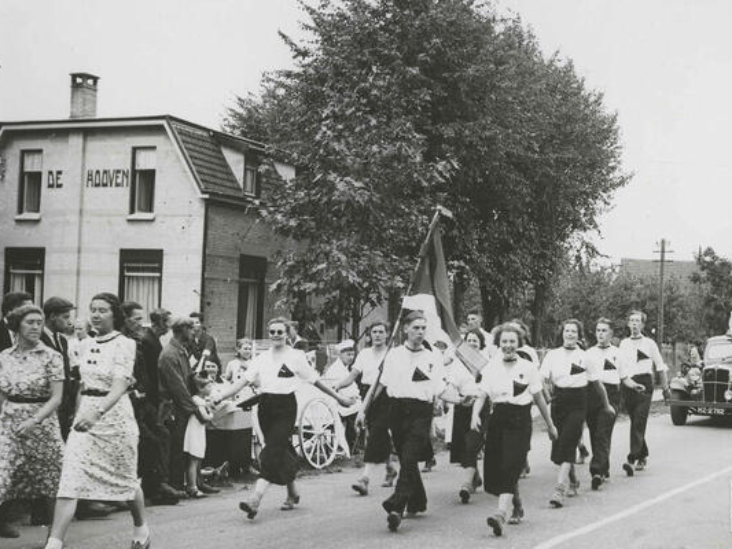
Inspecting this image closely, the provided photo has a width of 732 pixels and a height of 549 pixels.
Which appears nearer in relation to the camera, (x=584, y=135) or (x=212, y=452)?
(x=212, y=452)

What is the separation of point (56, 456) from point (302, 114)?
17.4 metres

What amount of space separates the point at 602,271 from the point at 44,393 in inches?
1997

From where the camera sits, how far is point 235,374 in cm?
1257

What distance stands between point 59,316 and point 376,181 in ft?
36.2

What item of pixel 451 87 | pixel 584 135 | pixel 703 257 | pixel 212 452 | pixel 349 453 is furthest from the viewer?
pixel 703 257

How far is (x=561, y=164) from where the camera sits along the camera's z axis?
31033 mm

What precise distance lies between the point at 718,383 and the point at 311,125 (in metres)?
11.2

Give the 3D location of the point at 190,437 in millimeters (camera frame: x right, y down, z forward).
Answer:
(-1872, 1733, 9901)

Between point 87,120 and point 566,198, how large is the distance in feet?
52.5

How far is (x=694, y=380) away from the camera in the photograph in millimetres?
20022

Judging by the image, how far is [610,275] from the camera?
58276 millimetres

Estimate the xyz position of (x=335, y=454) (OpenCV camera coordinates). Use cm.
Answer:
(-42, 251, 1290)

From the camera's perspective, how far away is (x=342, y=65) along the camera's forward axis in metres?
23.4

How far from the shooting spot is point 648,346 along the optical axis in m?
12.9

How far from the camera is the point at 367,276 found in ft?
62.9

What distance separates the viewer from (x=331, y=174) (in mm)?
18280

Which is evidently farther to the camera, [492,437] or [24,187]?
[24,187]

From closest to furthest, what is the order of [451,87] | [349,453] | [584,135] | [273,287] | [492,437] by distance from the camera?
[492,437]
[349,453]
[273,287]
[451,87]
[584,135]

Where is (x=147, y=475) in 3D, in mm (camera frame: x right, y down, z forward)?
(-2228, 2053, 9493)

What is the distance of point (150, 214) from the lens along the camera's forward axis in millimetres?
25213

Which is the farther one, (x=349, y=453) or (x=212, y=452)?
(x=349, y=453)

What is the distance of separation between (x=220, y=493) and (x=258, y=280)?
17.0 metres
